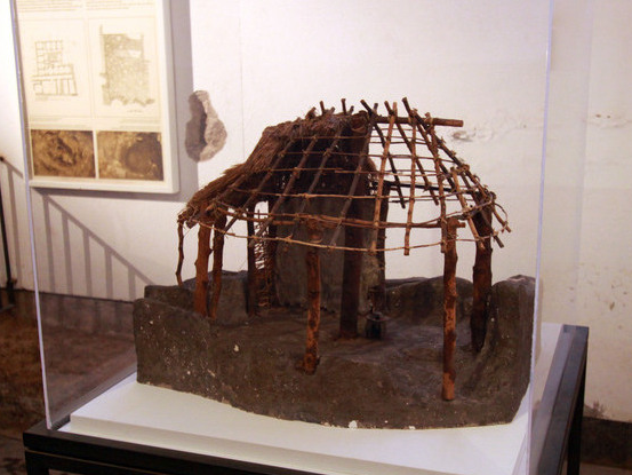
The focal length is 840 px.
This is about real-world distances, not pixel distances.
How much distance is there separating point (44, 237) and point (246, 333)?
27.2 inches

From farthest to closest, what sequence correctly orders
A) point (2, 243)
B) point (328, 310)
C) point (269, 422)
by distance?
point (2, 243) > point (328, 310) > point (269, 422)

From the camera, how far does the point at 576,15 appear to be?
2.80 metres

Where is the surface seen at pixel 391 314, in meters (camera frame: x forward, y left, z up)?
(2.66, -0.24, -0.24)

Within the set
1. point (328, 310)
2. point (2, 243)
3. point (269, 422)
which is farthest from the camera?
point (2, 243)

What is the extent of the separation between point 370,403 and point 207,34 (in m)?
1.27

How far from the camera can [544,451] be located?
2229 mm

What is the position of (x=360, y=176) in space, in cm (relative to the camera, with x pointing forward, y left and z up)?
(238, -13, 17)

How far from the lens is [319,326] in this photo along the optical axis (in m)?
2.46

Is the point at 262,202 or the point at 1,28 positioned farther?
the point at 1,28

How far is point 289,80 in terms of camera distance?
2.60 m

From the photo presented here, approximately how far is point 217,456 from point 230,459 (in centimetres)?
4

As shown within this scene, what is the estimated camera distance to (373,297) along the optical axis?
2646 millimetres

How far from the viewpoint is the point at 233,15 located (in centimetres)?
268

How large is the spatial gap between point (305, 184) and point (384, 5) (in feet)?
1.83

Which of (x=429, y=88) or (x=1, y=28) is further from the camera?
(x=1, y=28)

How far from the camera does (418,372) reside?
230 cm

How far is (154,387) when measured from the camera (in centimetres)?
253

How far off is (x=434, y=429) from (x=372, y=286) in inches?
23.1

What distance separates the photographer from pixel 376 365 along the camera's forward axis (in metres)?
2.21

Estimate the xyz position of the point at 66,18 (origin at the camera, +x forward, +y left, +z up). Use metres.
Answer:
(2.48, 0.72, 0.63)

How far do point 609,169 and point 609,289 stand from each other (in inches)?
22.3

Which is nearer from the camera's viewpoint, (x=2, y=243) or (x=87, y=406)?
(x=87, y=406)
